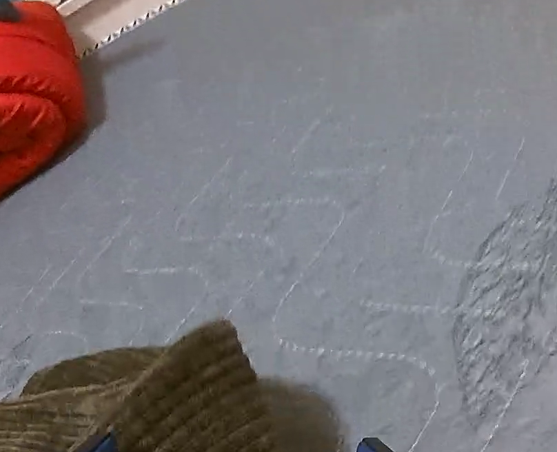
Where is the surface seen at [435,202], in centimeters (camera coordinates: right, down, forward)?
(9.3, -1.6, 29.9)

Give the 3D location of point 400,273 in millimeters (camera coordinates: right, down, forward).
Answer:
(65, 24, 269)

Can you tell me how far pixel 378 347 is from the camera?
240 millimetres

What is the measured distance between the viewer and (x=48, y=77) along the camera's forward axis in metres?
0.64

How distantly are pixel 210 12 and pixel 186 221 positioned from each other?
2.168ft

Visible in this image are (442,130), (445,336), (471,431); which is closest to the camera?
(471,431)

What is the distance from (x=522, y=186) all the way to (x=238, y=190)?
8.25 inches

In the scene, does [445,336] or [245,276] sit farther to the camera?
[245,276]

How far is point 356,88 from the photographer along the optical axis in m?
0.45

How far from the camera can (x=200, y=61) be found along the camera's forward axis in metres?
0.70

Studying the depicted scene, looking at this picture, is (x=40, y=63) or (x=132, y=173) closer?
(x=132, y=173)

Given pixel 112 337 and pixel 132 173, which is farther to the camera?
pixel 132 173

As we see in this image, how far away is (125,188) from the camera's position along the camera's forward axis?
0.50 metres

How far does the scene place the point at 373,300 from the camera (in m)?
0.26

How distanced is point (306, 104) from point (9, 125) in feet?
1.34

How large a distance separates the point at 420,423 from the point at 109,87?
0.79 m

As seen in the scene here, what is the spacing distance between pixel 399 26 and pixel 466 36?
0.09m

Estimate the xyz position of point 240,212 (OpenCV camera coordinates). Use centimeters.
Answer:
(-2.7, -1.0, 37.5)

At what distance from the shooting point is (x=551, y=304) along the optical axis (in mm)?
216

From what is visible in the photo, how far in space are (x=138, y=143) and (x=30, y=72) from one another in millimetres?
214

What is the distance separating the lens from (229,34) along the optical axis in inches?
29.43

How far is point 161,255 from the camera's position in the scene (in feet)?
1.25

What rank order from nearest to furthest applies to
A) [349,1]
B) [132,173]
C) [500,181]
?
[500,181], [132,173], [349,1]
